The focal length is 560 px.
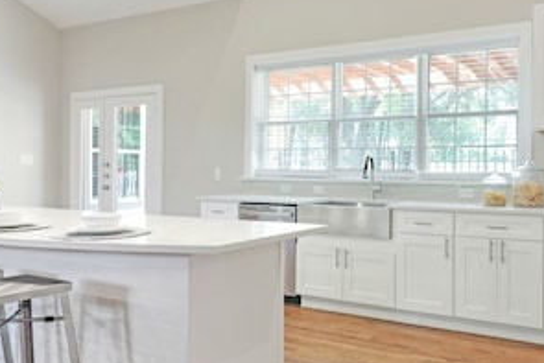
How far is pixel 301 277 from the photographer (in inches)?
181

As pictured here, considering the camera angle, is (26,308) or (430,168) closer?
(26,308)

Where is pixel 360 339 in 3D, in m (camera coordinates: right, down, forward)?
(0.61, 1.07, 3.68)

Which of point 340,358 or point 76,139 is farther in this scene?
point 76,139

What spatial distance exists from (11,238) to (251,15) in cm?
396

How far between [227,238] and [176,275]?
23cm

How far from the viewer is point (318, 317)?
4.29 m

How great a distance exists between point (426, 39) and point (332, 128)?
3.94 ft

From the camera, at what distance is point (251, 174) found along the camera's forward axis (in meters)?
5.73

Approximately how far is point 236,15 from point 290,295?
2.94 metres

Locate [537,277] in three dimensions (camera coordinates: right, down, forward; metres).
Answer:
(1.73, 0.62, 3.38)

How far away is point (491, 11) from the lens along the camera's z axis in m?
4.15

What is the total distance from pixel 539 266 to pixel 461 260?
53cm

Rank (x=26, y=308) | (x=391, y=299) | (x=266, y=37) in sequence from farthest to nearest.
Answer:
(x=266, y=37)
(x=391, y=299)
(x=26, y=308)

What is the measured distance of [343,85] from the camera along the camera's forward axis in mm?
5112

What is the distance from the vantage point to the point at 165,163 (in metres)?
6.51

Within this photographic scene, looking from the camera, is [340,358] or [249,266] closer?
[249,266]

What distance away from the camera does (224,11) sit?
5.96 meters

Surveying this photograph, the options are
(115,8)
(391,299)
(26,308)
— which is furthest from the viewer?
(115,8)

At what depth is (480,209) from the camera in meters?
3.65

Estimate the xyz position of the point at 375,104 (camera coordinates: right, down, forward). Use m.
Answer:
(0.94, -0.69, 4.91)

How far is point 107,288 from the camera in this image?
2.36 metres

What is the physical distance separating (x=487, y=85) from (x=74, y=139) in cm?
524
